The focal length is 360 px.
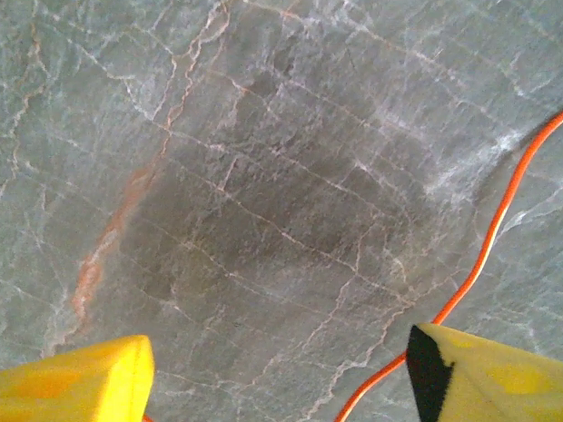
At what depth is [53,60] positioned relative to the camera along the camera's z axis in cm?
8.1

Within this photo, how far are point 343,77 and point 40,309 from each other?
11.0 centimetres

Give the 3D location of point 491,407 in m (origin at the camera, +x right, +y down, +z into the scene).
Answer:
(0.036, 0.034, 0.061)

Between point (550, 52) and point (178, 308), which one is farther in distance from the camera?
point (178, 308)

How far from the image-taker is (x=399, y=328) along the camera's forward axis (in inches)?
4.27

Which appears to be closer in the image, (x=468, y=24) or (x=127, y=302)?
(x=468, y=24)

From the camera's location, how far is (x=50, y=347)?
0.112 meters

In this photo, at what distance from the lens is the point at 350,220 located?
0.313 feet

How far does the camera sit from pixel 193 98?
84 millimetres

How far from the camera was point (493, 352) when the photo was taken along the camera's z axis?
0.074 metres

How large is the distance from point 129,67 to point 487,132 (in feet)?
0.284

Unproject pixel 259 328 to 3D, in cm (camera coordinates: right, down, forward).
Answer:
(-0.7, 3.6, 10.9)

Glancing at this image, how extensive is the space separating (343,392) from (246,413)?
0.034 metres

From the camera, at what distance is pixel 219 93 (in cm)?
8.4

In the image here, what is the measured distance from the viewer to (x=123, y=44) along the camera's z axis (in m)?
0.080

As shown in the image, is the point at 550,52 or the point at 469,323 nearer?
the point at 550,52

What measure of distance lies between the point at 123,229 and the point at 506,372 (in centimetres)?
9.4

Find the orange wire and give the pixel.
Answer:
[483,255]
